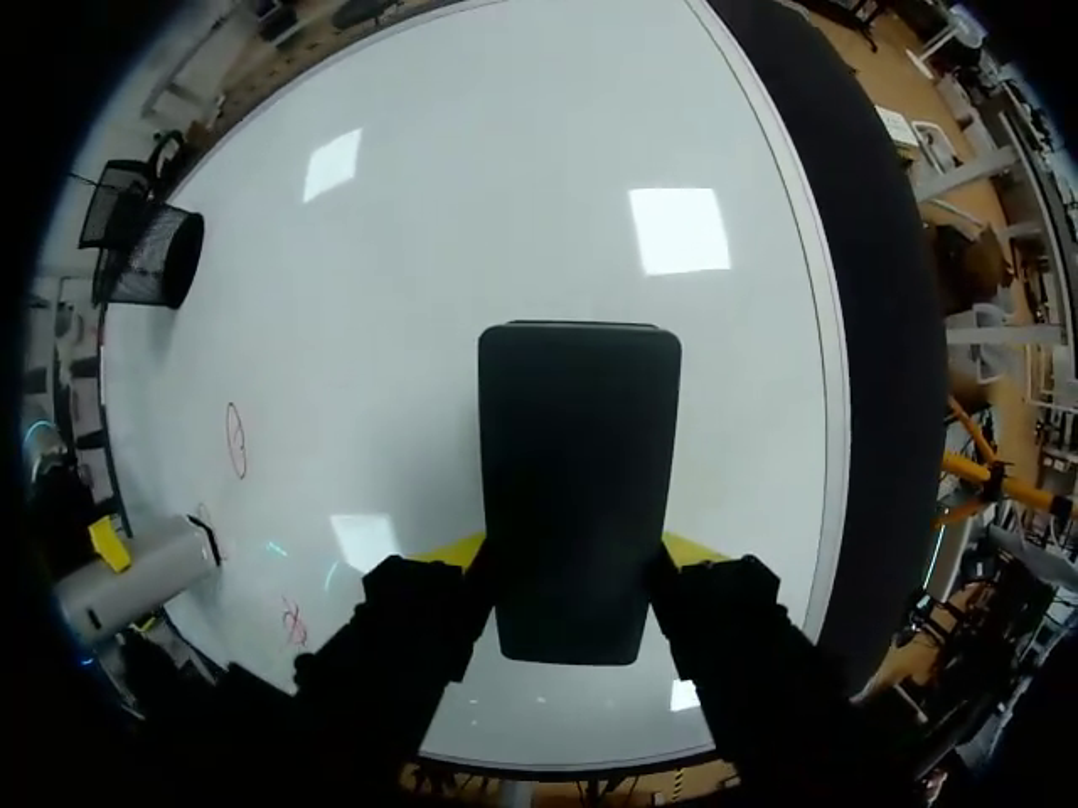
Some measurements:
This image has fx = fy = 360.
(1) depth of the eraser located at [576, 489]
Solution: around 9.2 cm
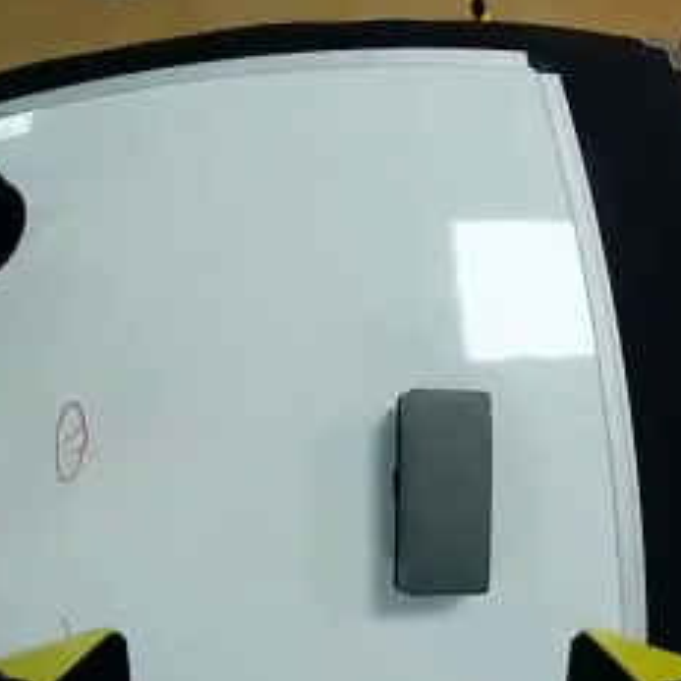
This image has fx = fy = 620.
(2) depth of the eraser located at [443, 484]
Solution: around 32.2 cm
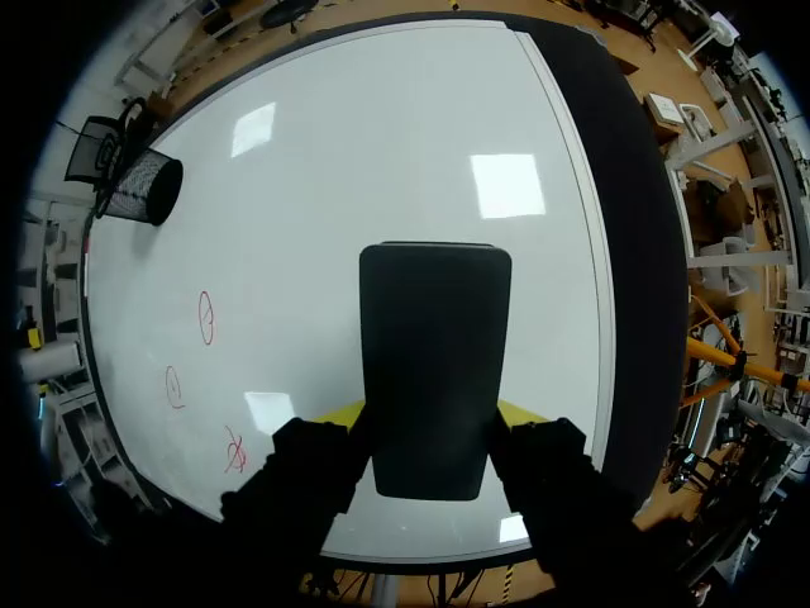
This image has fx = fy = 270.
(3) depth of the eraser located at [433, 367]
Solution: around 9.1 cm
